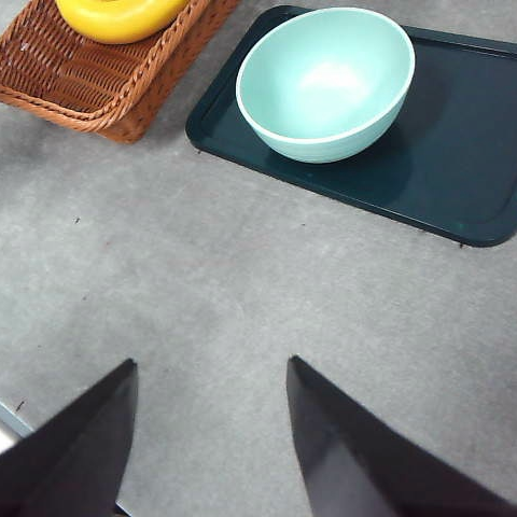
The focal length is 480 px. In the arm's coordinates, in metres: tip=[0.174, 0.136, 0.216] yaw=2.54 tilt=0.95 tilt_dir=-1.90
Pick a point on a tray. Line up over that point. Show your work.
Tray: pixel (460, 163)
Spot straight below the gripper: (328, 468)
Gap right in the picture: about 0.112 m
Gap up in the picture: about 0.188 m
Picture right, in the arm's axes = (cos(yaw), sin(yaw)) = (cos(2.54), sin(2.54)) = (-0.824, 0.566)
Picture up, in the arm's axes = (-sin(yaw), cos(yaw)) = (-0.566, -0.824)
Move = gap right * picture right + gap up * picture up = 0.112 * (-0.824, 0.566) + 0.188 * (-0.566, -0.824) = (-0.199, -0.092) m
New position = tip + move = (0.174, 0.136) + (-0.199, -0.092) = (-0.025, 0.044) m
Length of the move = sqrt((-0.199)^2 + (-0.092)^2) = 0.219 m
Lined up to begin with (within 0.02 m)? 0.219 >= 0.02, so no
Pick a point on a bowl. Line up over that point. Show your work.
Bowl: pixel (329, 81)
Spot straight below the gripper: (328, 468)
Gap right in the picture: about 0.037 m
Gap up in the picture: about 0.276 m
Picture right, in the arm's axes = (cos(yaw), sin(yaw)) = (cos(2.54), sin(2.54)) = (-0.824, 0.566)
Picture up, in the arm's axes = (-sin(yaw), cos(yaw)) = (-0.566, -0.824)
Move = gap right * picture right + gap up * picture up = 0.037 * (-0.824, 0.566) + 0.276 * (-0.566, -0.824) = (-0.187, -0.206) m
New position = tip + move = (0.174, 0.136) + (-0.187, -0.206) = (-0.013, -0.070) m
Length of the move = sqrt((-0.187)^2 + (-0.206)^2) = 0.278 m
Lined up to begin with (within 0.02 m)? 0.278 >= 0.02, so no
